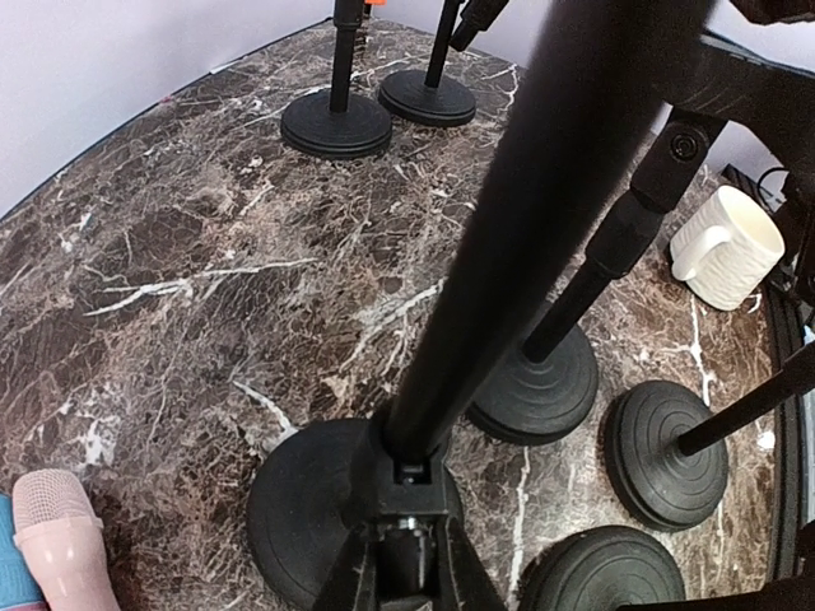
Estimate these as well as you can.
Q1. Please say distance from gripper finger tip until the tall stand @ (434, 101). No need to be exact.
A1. About 0.44 meters.

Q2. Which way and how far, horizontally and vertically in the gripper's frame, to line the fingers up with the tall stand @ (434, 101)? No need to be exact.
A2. Right by 0.04 meters; up by 0.11 meters.

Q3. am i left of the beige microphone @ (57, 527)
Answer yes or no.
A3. No.

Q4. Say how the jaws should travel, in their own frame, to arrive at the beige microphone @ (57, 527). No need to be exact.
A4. Left by 0.16 meters; down by 0.06 meters; forward by 0.02 meters.

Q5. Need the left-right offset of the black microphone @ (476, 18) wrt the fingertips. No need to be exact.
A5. Right by 0.07 meters.

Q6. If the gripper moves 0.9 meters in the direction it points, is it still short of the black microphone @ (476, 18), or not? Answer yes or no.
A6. No.

